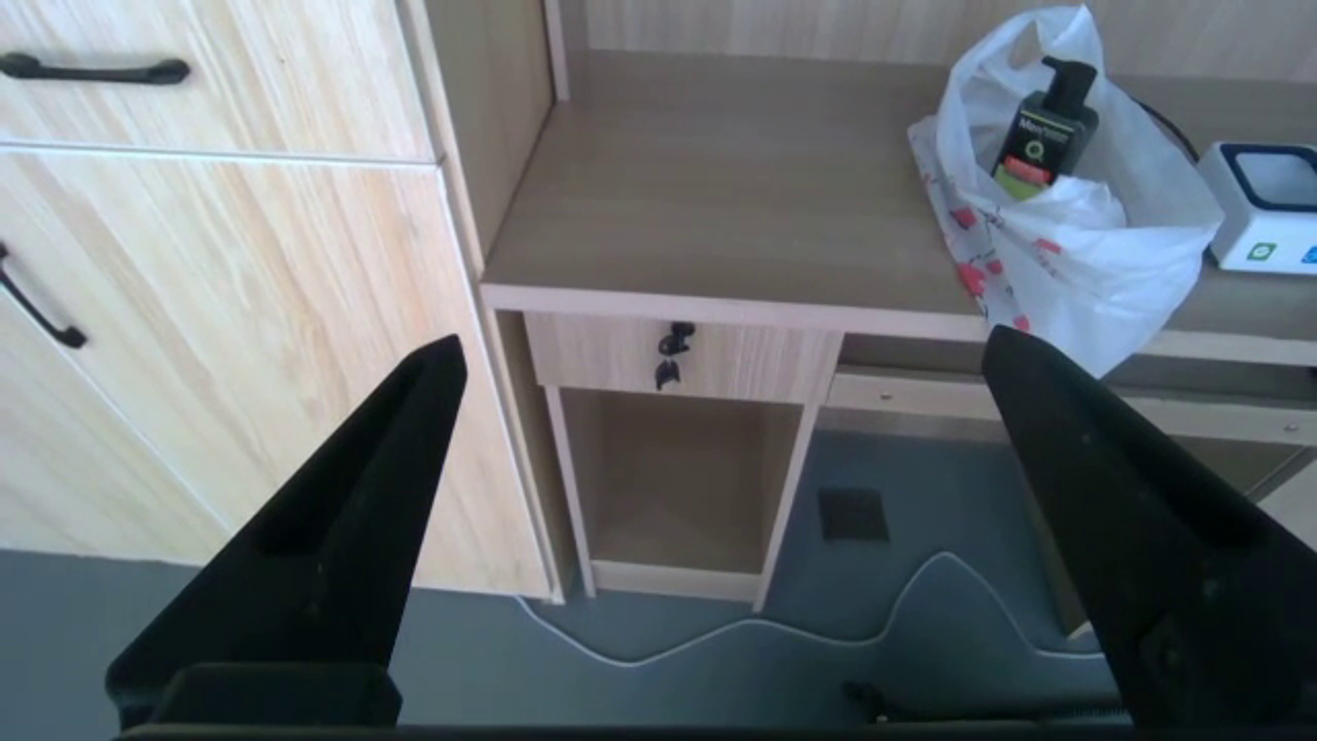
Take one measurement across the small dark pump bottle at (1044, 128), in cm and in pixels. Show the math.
Real size ≈ 6.2 cm
Edges: (1017, 114), (1081, 147)
Apparent size = sqrt((1081 - 1017)^2 + (147 - 114)^2) = 72 px
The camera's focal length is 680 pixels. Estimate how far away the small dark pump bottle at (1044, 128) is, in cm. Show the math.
Depth = focal length * real size / apparent size = 680 * 6.2 / 72 = 58.6 cm
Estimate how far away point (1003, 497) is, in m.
1.20
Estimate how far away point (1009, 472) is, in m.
1.23
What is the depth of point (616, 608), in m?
1.07
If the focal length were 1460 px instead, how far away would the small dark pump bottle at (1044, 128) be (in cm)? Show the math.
Depth = focal length * real size / apparent size = 1460 * 6.2 / 72 = 125.7 cm
